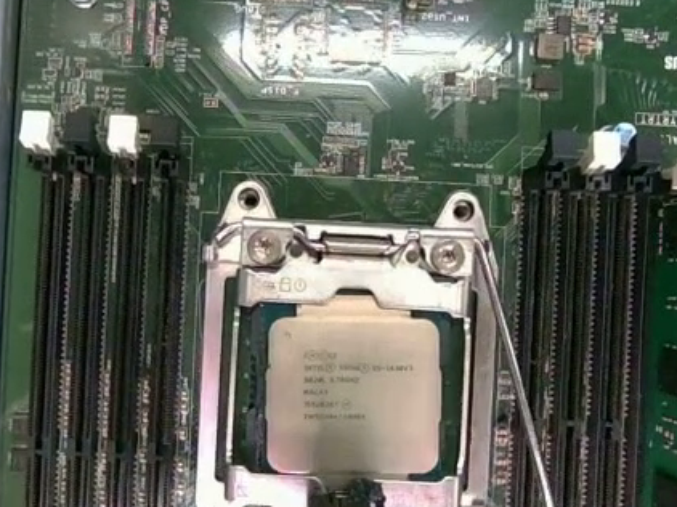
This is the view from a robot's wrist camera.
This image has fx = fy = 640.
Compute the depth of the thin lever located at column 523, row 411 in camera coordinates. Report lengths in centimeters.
The depth is 16.6 cm.

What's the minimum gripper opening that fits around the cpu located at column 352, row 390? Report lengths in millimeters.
About 43 mm across.

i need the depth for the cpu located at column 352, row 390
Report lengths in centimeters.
Somewhere near 15.9 cm.

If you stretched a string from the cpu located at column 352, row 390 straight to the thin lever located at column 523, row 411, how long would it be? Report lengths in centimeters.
Roughly 4.7 cm.

